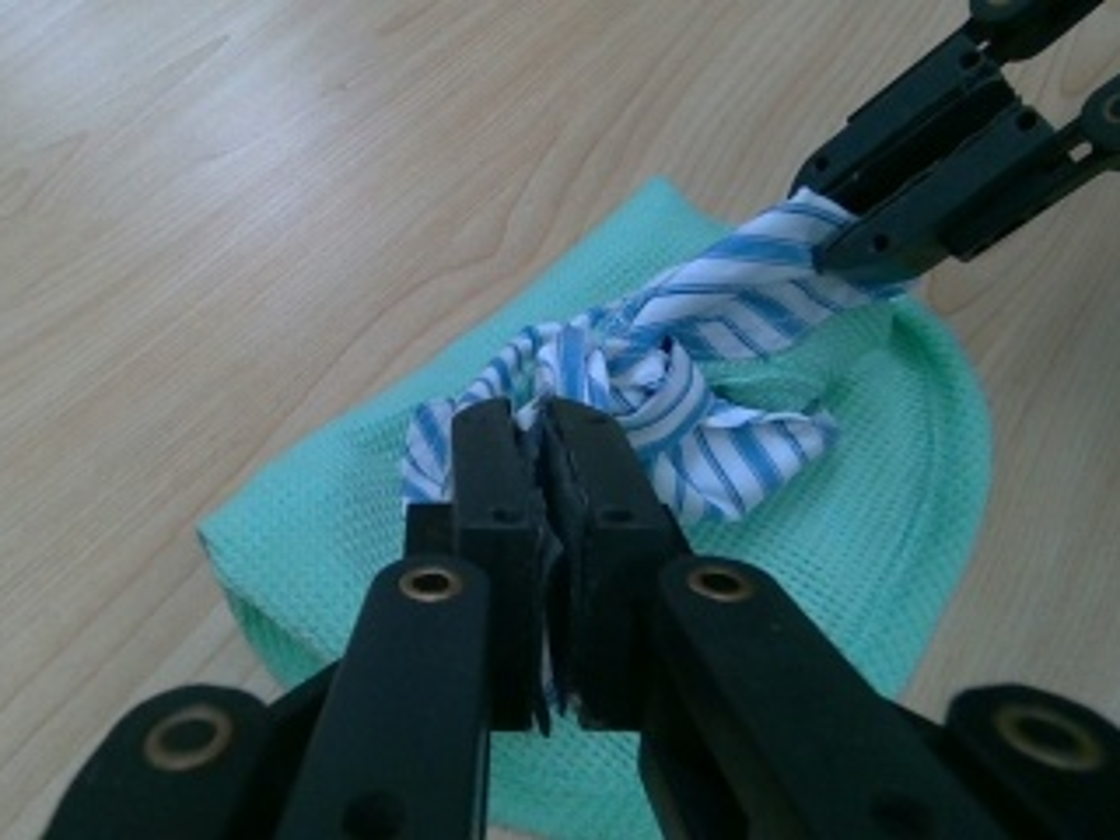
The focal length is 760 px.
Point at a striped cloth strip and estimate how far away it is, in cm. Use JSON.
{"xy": [684, 358], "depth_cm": 12.9}
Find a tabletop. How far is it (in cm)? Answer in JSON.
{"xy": [57, 264], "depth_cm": 24.3}
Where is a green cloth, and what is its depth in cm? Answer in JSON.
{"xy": [841, 526], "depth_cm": 17.9}
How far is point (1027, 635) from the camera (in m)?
0.165
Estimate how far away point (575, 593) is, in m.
0.079
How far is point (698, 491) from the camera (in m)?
0.143
